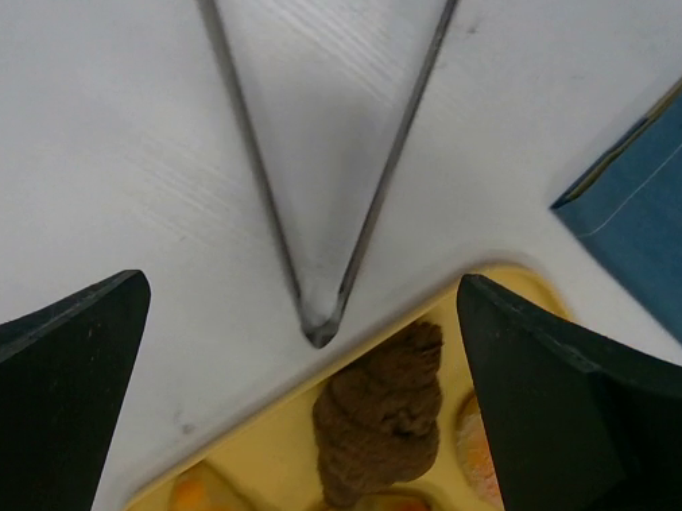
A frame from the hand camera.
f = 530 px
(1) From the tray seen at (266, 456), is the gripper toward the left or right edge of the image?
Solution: right
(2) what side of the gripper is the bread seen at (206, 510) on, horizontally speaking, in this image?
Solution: left
